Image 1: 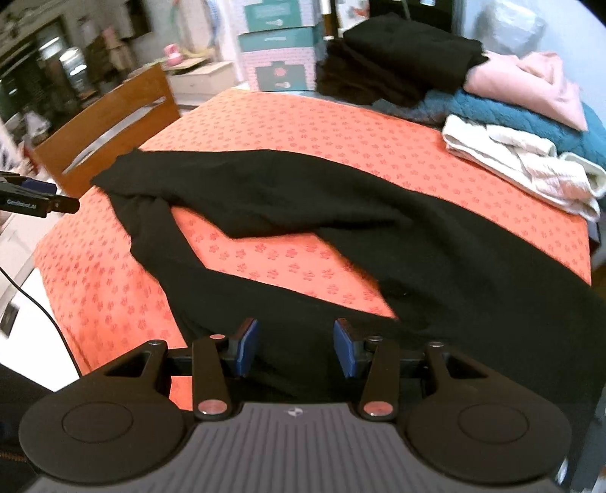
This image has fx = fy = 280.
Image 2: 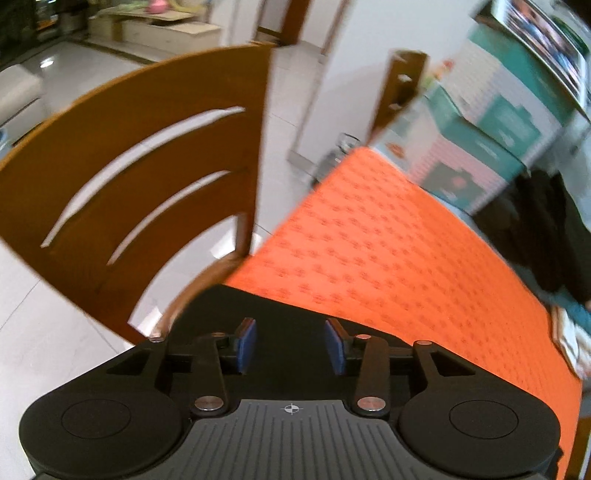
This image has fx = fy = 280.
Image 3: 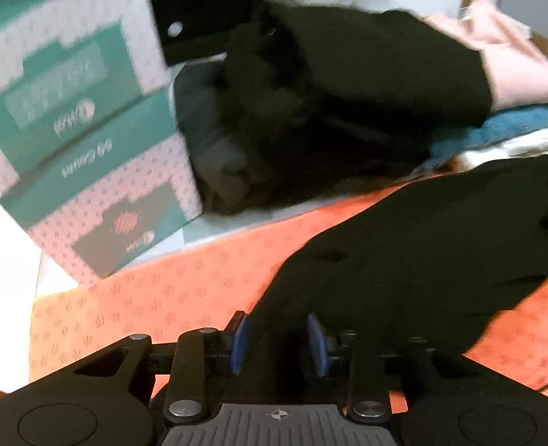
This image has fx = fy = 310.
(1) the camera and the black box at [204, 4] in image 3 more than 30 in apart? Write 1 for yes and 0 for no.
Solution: 0
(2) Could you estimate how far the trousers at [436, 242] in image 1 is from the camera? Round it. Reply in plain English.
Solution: 10 in from the camera.
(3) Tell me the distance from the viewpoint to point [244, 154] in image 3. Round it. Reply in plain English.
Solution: The depth is 10 in.
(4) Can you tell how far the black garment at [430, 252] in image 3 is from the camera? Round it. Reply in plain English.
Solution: Somewhere near 8 in.
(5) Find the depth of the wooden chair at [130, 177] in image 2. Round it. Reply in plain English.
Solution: It's 13 in away.
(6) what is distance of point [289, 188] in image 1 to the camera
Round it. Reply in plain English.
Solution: Estimated at 13 in.
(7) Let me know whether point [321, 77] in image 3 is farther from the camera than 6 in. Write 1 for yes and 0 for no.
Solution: 1
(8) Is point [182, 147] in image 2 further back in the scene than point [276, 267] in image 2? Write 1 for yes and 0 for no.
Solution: 1
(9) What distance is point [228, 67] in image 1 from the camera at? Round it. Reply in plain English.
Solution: That's 94 in.
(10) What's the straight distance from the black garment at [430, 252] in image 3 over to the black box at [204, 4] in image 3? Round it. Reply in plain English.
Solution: About 26 in apart.
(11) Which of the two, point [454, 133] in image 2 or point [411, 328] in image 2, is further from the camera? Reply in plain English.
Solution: That's point [454, 133] in image 2.
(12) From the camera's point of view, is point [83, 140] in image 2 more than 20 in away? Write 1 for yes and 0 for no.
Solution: 0
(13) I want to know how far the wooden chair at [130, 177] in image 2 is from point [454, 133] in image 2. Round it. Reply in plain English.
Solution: approx 18 in
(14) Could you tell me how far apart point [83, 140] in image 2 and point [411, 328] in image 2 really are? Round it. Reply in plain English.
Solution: Best guess: 17 in.
